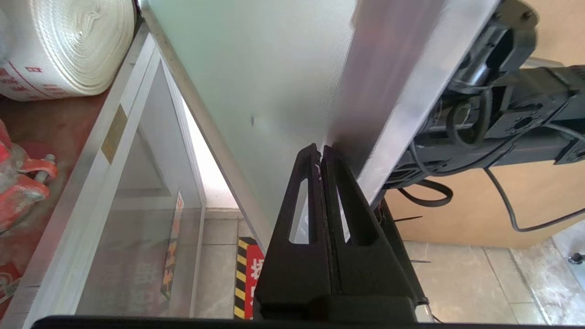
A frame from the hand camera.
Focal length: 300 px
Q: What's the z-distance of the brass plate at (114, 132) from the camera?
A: 17.2 in
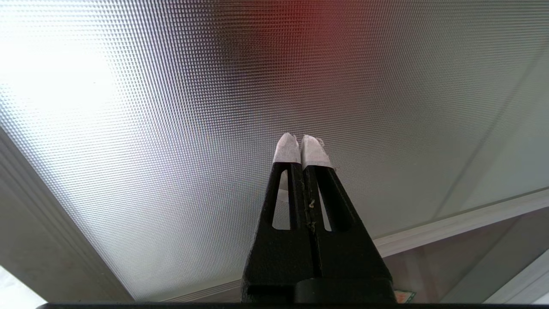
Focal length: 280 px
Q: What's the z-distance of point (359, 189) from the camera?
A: 14.2 in
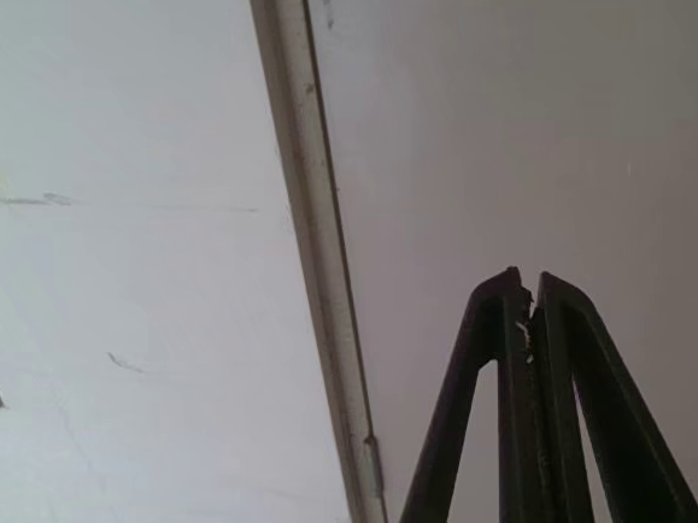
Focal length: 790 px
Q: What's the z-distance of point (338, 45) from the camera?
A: 26.0 in
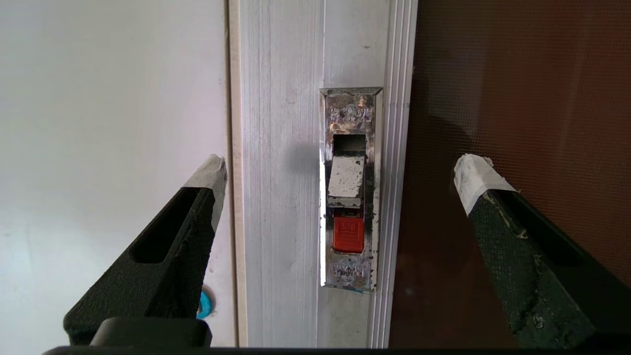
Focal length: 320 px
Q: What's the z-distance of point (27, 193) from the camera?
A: 17.7 in
